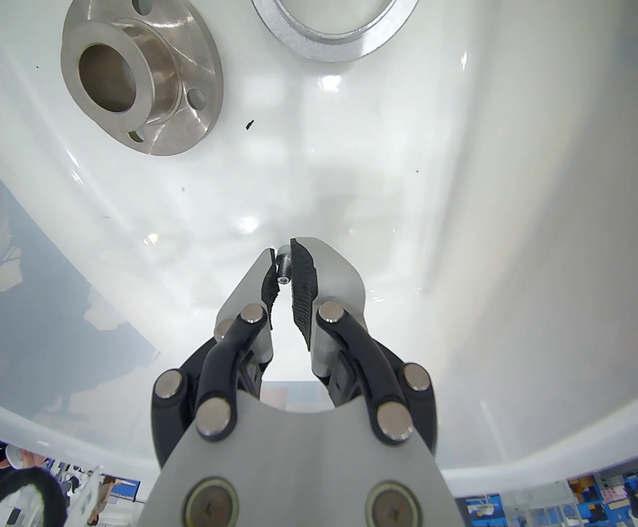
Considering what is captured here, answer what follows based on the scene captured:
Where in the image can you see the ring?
[335,24]

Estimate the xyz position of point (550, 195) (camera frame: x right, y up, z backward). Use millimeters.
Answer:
(119, 29, -104)

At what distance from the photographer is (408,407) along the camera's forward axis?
6.3 centimetres

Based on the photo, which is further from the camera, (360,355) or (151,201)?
(151,201)

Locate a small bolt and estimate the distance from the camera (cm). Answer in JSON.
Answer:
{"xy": [281, 263], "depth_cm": 12.6}

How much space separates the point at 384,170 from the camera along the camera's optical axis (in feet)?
0.340

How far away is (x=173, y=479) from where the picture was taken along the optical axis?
0.047 metres

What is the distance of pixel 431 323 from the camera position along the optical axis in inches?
7.15

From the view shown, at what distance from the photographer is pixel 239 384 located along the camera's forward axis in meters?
0.069

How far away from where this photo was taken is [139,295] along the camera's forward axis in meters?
0.174

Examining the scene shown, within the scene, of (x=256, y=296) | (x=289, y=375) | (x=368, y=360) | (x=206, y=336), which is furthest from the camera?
(x=289, y=375)

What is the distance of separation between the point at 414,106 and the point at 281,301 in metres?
0.136

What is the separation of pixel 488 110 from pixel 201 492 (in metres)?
0.144

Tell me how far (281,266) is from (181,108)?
0.078 m

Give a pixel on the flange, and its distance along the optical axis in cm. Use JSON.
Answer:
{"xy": [142, 75], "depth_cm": 6.5}

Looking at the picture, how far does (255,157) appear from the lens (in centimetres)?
10.3

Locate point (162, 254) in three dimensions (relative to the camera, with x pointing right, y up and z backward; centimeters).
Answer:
(-8.7, 0.0, -14.6)

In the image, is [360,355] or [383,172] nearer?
[360,355]

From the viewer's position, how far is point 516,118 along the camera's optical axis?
0.086 metres

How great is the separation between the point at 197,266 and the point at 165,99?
9.9 cm
